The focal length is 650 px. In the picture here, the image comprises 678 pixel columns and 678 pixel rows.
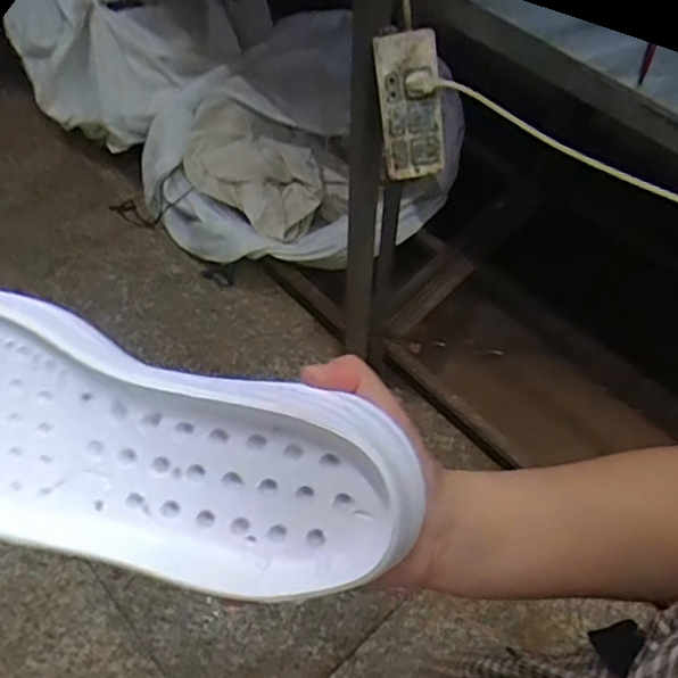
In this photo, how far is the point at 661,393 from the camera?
4.379ft

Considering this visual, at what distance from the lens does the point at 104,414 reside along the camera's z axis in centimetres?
29.1

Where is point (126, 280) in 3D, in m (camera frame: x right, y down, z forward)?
(-0.590, -0.163, 1.804)

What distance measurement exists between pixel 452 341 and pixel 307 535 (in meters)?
1.365

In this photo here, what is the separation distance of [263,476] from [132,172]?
6.323ft

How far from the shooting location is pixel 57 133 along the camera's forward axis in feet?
6.889

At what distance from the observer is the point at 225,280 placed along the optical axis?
5.803 feet

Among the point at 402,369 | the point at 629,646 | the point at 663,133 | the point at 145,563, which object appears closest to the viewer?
the point at 145,563

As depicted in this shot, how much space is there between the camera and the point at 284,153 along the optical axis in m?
1.618

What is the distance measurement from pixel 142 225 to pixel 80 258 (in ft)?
0.678

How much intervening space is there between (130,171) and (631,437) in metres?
1.596

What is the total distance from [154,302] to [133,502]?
4.988 feet

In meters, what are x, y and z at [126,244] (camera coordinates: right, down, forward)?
(-0.623, -0.279, 1.904)

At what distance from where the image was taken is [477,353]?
1625mm

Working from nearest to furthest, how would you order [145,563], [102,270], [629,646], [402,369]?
[145,563]
[629,646]
[402,369]
[102,270]

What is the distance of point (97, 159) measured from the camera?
205.5cm

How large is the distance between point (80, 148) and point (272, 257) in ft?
2.829

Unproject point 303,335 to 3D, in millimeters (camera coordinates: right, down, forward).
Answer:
(-92, -10, 1659)

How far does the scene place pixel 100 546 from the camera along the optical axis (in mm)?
274

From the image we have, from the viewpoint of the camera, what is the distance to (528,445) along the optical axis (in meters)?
1.570

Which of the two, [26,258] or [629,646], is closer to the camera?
[629,646]

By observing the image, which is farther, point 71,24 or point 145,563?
point 71,24
